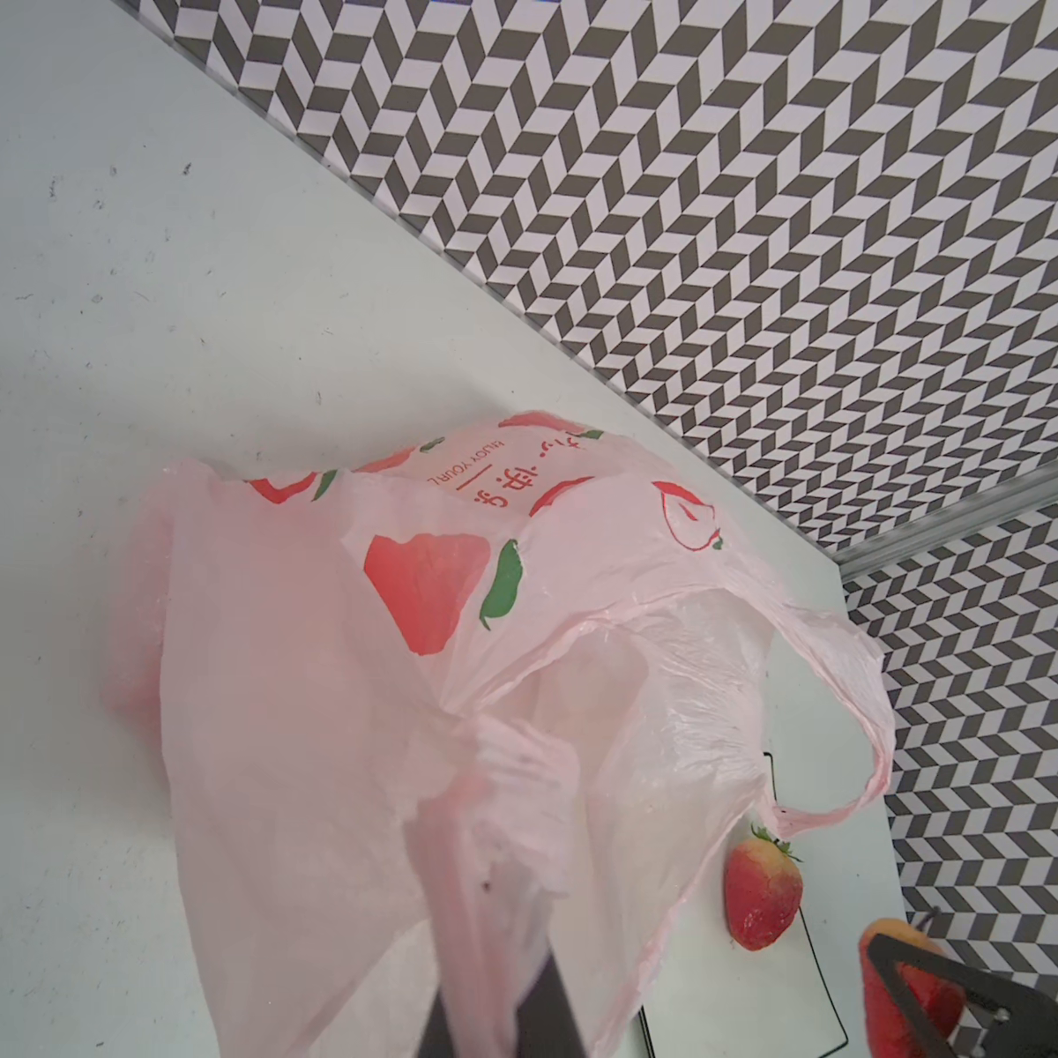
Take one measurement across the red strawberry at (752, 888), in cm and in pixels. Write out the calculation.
True span: about 5.8 cm
Endpoints: (724, 888), (802, 888)
Span in pixels = 802 - 724 = 78 px
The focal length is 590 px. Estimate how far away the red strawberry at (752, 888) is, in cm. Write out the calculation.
Distance from the camera = focal length * true span / span in pixels = 590 * 5.8 / 78 = 43.9 cm
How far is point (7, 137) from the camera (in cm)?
33.9
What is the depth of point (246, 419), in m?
0.37
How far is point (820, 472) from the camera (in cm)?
78.4
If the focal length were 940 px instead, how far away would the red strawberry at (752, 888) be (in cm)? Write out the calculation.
Distance from the camera = focal length * true span / span in pixels = 940 * 5.8 / 78 = 69.9 cm
